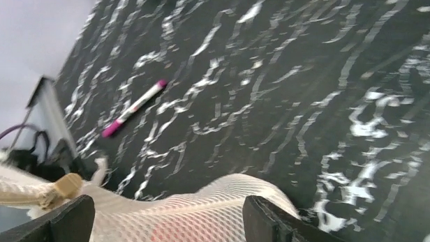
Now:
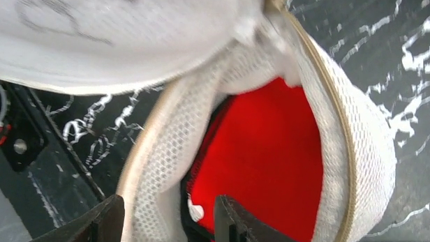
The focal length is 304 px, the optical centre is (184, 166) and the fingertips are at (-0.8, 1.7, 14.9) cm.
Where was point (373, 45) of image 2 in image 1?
[326, 116]
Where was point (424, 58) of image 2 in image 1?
[371, 125]
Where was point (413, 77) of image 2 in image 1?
[364, 144]
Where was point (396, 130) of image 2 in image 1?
[355, 196]
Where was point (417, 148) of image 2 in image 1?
[376, 214]
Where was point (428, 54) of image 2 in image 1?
[375, 121]
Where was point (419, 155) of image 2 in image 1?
[381, 221]
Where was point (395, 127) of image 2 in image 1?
[353, 194]
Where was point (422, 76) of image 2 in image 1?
[374, 141]
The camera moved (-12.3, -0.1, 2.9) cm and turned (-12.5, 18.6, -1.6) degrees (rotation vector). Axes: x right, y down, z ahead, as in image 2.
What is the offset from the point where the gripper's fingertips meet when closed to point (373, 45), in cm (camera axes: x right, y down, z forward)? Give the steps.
In image 1: (326, 116)
Lens distortion: small
Corrected for the turn = (326, 116) rotated by (12.5, -18.6, 1.6) degrees = (225, 54)
Disparity in x = 225 − 373 = -148 px
Pixels from centre = 225 − 184 = 41 px
Depth = (focal length × move right − pixels from centre × move ahead) ÷ disparity = (304 × (-12.3) − 41 × 2.9) ÷ (-148) = (-3739.2 − 118.9) ÷ (-148) = -3858.1 ÷ (-148) = 26.1 cm
Right of the camera ≈ 16.5 cm
Down from the camera ≈ -10.5 cm
Offset = (right, down, depth) − fingertips = (16.5, -10.5, 26.1) − (-0.8, 1.7, 14.9) = (17.3, -12.2, 11.2) cm
Between the fingers? no
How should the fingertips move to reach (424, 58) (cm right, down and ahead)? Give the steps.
In image 1: (371, 125)
Lens distortion: small
Corrected for the turn = (371, 125) rotated by (12.5, -18.6, 1.6) degrees = (261, 68)
Disparity in x = 261 − 424 = -163 px
Pixels from centre = 261 − 184 = 77 px
Depth = (focal length × move right − pixels from centre × move ahead) ÷ disparity = (304 × (-12.3) − 77 × 2.9) ÷ (-163) = (-3739.2 − 223.3) ÷ (-163) = -3962.5 ÷ (-163) = 24.3 cm
Right of the camera ≈ 19.4 cm
Down from the camera ≈ -8.7 cm
Offset = (right, down, depth) − fingertips = (19.4, -8.7, 24.3) − (-0.8, 1.7, 14.9) = (20.2, -10.4, 9.4) cm
Between the fingers? no
